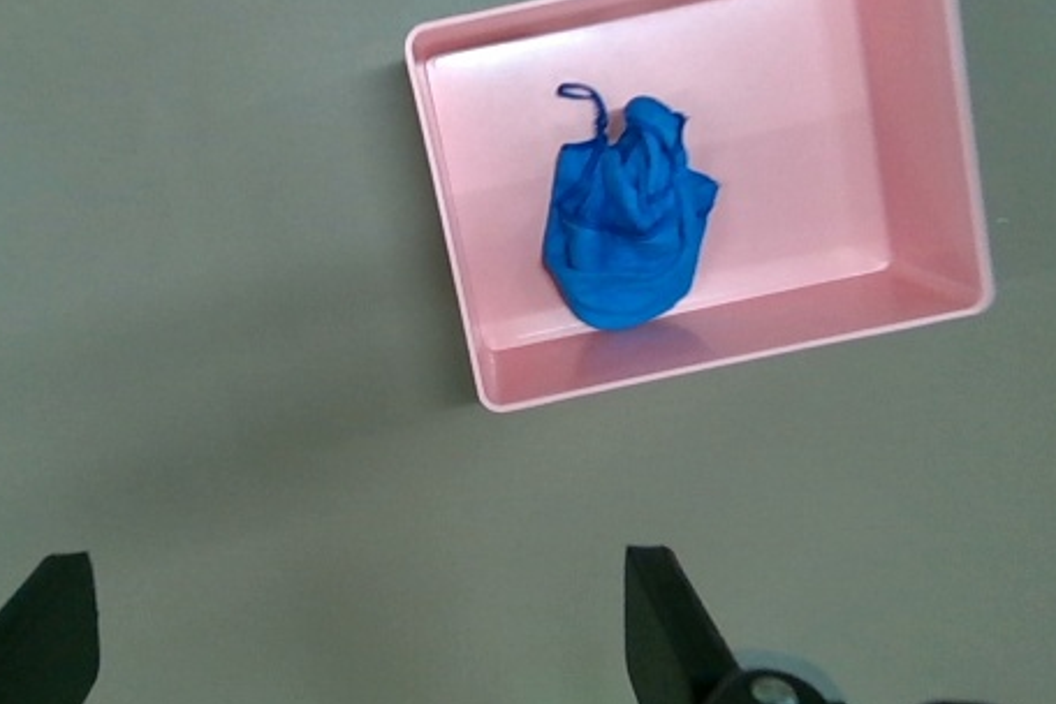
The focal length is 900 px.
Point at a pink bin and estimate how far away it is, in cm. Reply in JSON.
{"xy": [809, 61], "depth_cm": 61.7}
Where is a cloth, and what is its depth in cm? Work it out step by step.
Pixel: (628, 211)
Opposite edges: (620, 327), (640, 96)
Apparent size = √((640 − 620)² + (327 − 96)²) = 232 px
Actual size ≈ 16.4 cm
Distance from the camera = focal length × actual size ÷ apparent size = 900 × 16.4 ÷ 232 = 63.6 cm
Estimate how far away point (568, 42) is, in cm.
62.0
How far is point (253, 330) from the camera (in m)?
0.651
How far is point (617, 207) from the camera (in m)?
0.618
